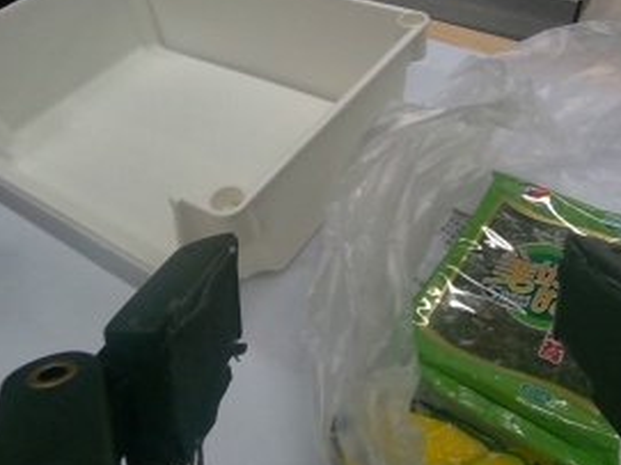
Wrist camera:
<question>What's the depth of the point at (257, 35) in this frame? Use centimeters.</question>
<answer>About 39.4 centimetres</answer>
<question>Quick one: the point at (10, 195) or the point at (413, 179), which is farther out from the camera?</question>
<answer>The point at (10, 195)</answer>
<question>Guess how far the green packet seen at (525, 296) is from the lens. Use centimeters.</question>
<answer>About 24.0 centimetres</answer>
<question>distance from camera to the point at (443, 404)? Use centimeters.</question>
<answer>About 22.1 centimetres</answer>
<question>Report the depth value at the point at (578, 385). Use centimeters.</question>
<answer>About 20.7 centimetres</answer>
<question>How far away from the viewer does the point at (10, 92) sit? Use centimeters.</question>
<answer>About 40.1 centimetres</answer>
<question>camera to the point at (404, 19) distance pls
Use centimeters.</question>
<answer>About 30.6 centimetres</answer>
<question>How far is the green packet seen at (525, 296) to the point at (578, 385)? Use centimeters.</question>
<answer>About 4.9 centimetres</answer>
